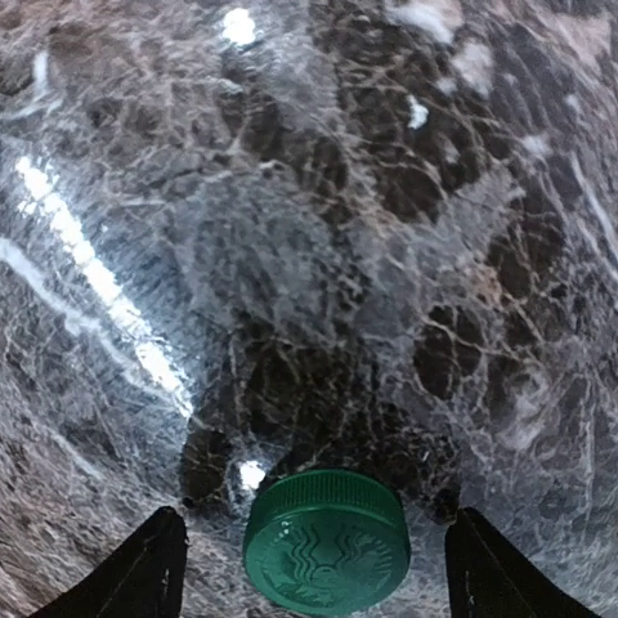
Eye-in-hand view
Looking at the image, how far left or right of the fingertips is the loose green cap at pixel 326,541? 2 mm right, roughly.
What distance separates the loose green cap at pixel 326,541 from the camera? I'd say 86 mm.
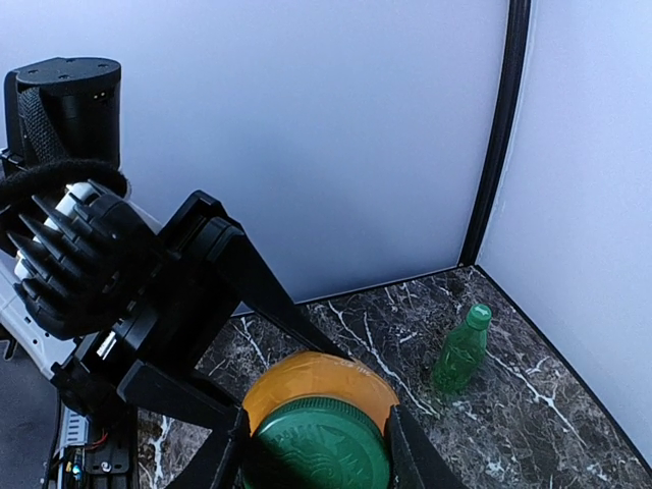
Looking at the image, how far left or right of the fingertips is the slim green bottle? 191 mm right, roughly.
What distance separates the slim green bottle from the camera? I'd say 423 mm.
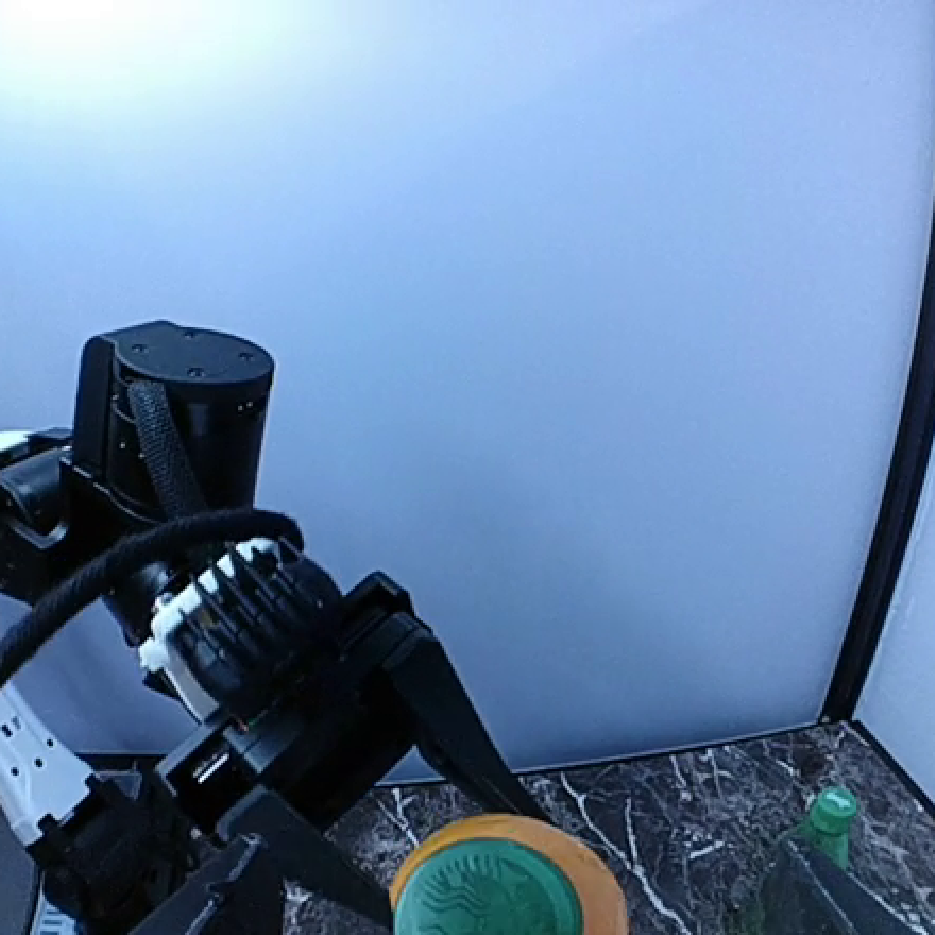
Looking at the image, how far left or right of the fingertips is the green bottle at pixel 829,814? 206 mm right, roughly.
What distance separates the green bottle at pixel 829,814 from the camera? I'd say 433 mm.
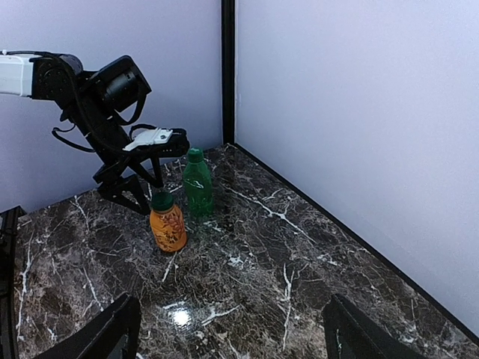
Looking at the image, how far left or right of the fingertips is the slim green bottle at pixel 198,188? 70 mm left, roughly.
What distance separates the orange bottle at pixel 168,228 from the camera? I'd say 446 mm.
